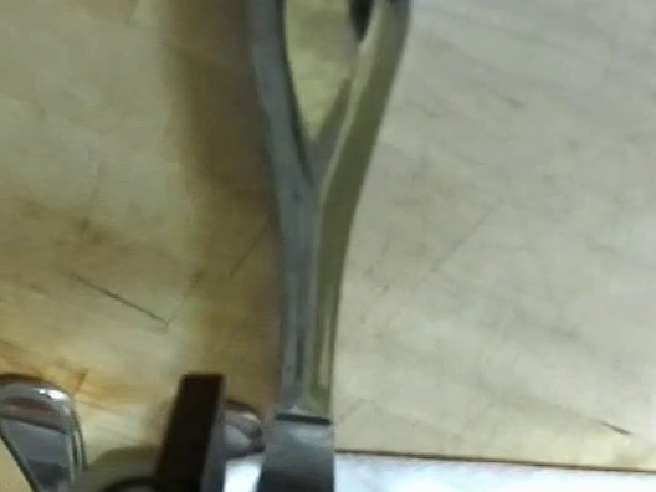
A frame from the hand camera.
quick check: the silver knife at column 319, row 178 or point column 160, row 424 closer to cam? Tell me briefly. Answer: the silver knife at column 319, row 178
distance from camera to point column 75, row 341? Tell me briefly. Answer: Point column 75, row 341 sits about 8.2 in away.
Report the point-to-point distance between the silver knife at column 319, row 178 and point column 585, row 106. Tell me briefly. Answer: About 1.9 in apart.
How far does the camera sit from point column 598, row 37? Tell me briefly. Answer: Roughly 5.9 in.
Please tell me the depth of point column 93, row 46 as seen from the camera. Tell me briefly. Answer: Its depth is about 6.0 in.
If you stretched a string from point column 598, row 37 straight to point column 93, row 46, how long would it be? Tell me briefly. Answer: Around 3.2 in.
